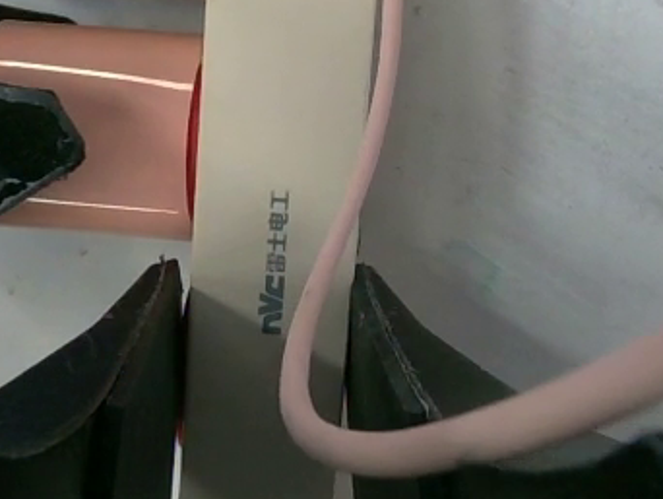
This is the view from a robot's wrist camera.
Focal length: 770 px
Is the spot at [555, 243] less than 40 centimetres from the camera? Yes.
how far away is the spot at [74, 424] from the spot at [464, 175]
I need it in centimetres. 10.5 centimetres.
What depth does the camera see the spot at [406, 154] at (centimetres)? 16.4 centimetres.
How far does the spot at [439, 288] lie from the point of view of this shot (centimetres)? 16.5 centimetres.
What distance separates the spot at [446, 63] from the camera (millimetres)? 157 millimetres.
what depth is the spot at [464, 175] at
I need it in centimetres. 15.9 centimetres.
